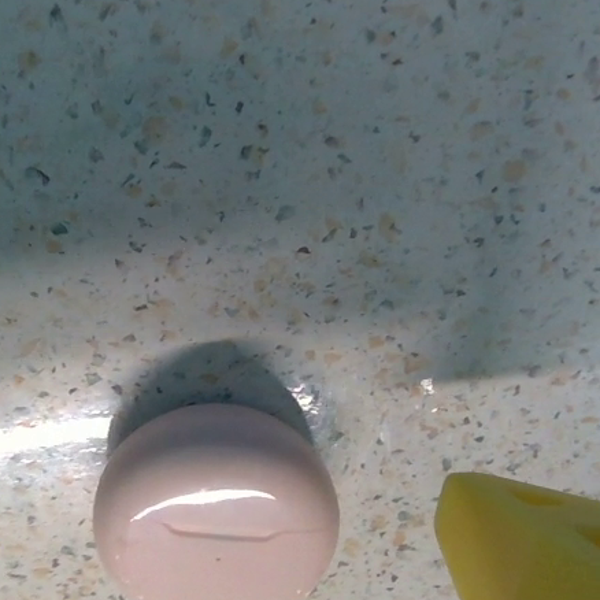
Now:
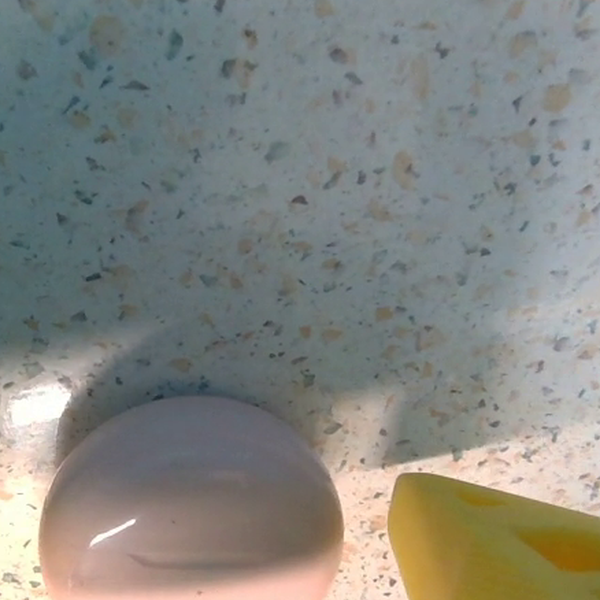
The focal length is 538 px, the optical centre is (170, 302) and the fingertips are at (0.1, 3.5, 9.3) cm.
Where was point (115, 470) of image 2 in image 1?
[153, 458]
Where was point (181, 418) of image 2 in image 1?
[207, 420]
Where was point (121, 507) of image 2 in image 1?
[157, 488]
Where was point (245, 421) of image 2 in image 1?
[258, 425]
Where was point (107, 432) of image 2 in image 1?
[150, 429]
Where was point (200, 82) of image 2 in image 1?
[225, 163]
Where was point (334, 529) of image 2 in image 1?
[335, 522]
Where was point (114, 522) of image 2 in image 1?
[151, 499]
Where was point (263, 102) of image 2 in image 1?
[273, 176]
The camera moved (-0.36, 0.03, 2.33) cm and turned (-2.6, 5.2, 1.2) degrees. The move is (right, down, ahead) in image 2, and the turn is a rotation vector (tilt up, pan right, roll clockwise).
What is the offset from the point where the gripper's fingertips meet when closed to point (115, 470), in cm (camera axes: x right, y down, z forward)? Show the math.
Match in image 1: (153, 458)
Lens distortion: small
Corrected for the turn = (153, 458) rotated by (2.6, -5.2, -1.2) degrees = (107, 434)
Shift in y = 434 - 470 = -36 px
Pixels from centre = 434 - 302 = 132 px
Depth = (focal length × move down - pixels from centre × move ahead) / shift = (538 × 0.03 - 132 × 2.33) / (-36) = (16.14 - 307.56) / (-36) = -291.42 / (-36) = 8.1 cm
Right of the camera = (x - centre x) × depth / focal length = (115 - 170) × 8.1 / 538 = -0.8 cm
Down from the camera = (y - centre y) × depth / focal length = (470 - 302) × 8.1 / 538 = 2.5 cm
From the fingertips = (right, down, depth) - fingertips = (-0.8, 2.5, 8.1) - (0.1, 3.5, 9.3) = (-0.9, -1.0, -1.2) cm
Is that point where the fingertips would close? maybe
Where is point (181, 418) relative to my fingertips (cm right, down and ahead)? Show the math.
Match in image 1: (207, 420)
Lens distortion: small
Corrected for the turn = (207, 420) rotated by (2.6, -5.2, -1.2) degrees = (160, 394)
Shift in y = 394 - 418 = -24 px
Pixels from centre = 394 - 302 = 92 px
Depth = (focal length × move down - pixels from centre × move ahead) / shift = (538 × 0.03 - 92 × 2.33) / (-24) = (16.14 - 214.36) / (-24) = -198.22 / (-24) = 8.3 cm
Right of the camera = (x - centre x) × depth / focal length = (181 - 170) × 8.3 / 538 = 0.2 cm
Down from the camera = (y - centre y) × depth / focal length = (418 - 302) × 8.3 / 538 = 1.8 cm
From the fingertips = (right, down, depth) - fingertips = (0.2, 1.8, 8.3) - (0.1, 3.5, 9.3) = (0.1, -1.7, -1.0) cm
Is that point where the fingertips would close? no
